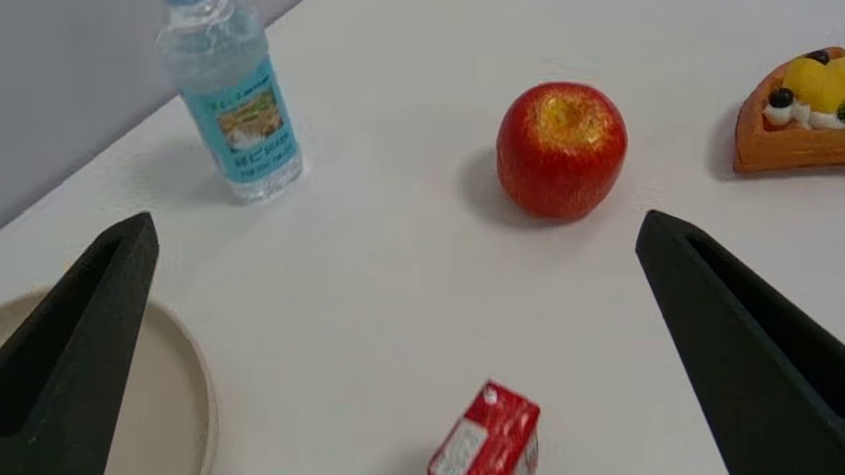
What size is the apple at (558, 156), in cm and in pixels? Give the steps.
Physical size ≈ 8.1 cm
Endpoints: (547, 216), (573, 83)
Size in pixels = sqrt((573 - 547)^2 + (216 - 83)^2) = 136 px
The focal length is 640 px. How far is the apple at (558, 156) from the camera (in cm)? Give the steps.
Distance from the camera = focal length * physical size / size in pixels = 640 * 8.1 / 136 = 38.1 cm
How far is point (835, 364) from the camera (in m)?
0.083
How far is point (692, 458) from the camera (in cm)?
31.6
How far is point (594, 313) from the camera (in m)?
0.369
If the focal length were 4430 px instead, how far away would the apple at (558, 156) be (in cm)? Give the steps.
Distance from the camera = focal length * physical size / size in pixels = 4430 * 8.1 / 136 = 263.8 cm
